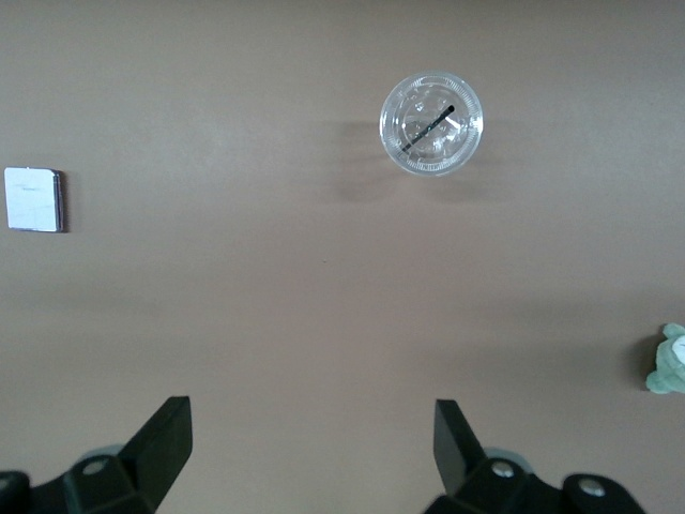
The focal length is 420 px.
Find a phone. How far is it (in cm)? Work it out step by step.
Pixel: (33, 199)
Edge pixels: (34, 168), (34, 230)
Size in the image = 230 - 168 = 62 px
True size ≈ 8.6 cm
Distance from the camera = focal length · true size / size in the image = 420 · 8.6 / 62 = 58.3 cm
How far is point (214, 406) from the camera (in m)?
0.615
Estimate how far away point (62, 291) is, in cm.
60.6
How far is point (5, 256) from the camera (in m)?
0.604
